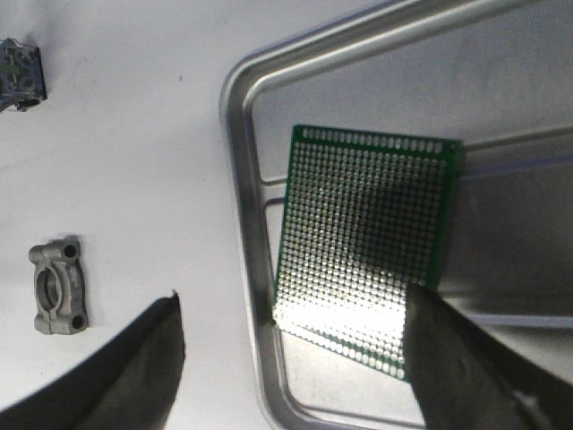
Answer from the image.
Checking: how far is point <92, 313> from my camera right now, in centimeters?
25.6 cm.
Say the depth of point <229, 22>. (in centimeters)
18.4 cm.
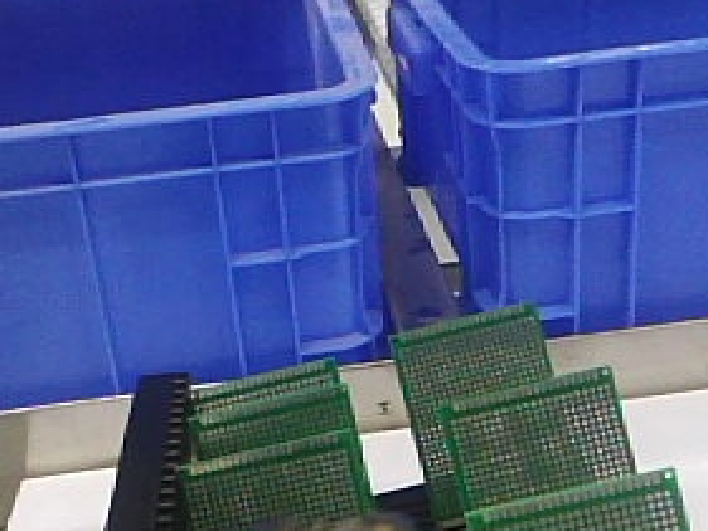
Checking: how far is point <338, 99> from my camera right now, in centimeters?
56.2 cm.
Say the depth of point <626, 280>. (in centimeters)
63.2 cm.
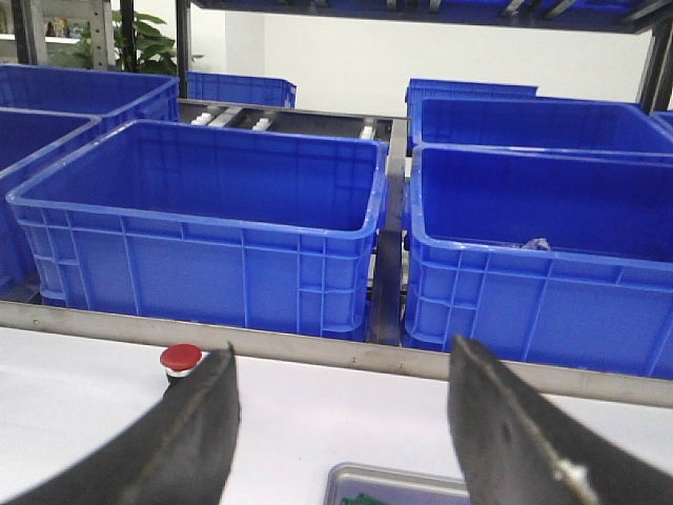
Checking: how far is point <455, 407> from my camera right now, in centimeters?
10.9 cm.
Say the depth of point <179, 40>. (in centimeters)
223.0 cm.
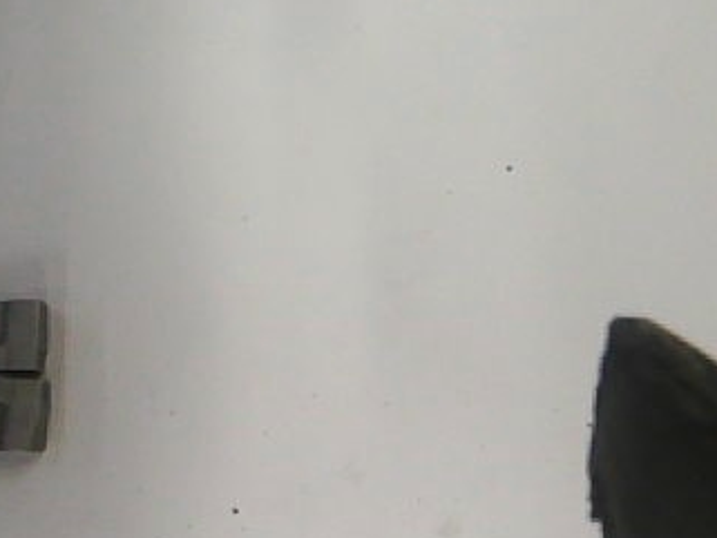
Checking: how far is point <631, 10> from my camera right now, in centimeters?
33.0 cm.
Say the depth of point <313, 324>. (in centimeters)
30.6 cm.
